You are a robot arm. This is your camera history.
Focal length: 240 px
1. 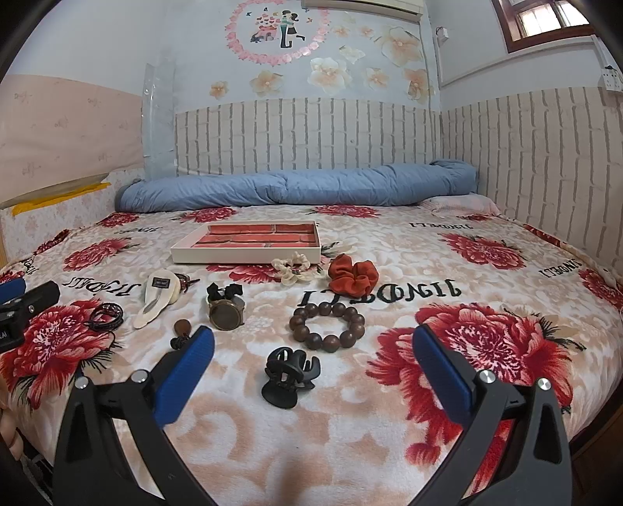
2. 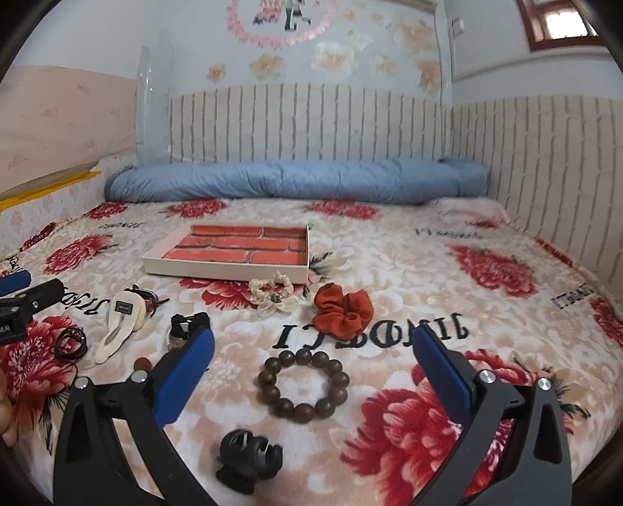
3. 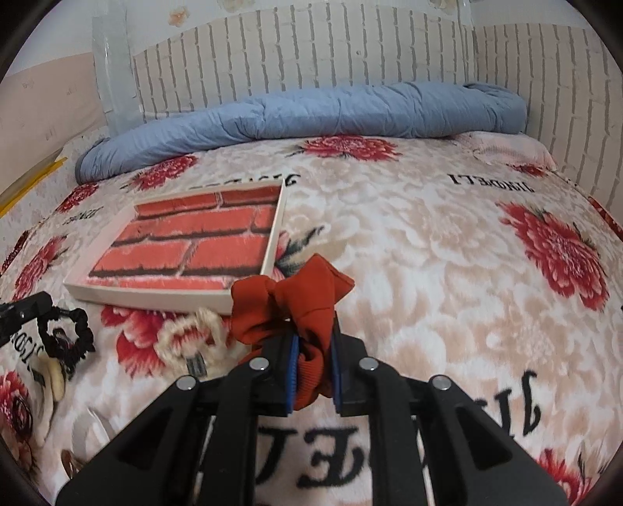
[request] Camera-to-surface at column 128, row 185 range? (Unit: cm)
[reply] 59.4
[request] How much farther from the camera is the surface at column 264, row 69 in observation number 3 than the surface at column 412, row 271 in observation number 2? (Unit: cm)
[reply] 40.6
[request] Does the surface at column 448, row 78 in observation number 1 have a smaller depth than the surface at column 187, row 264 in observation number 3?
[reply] No.
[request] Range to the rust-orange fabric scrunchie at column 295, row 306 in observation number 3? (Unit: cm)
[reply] 10.0
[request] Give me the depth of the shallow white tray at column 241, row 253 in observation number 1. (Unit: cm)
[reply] 46.7
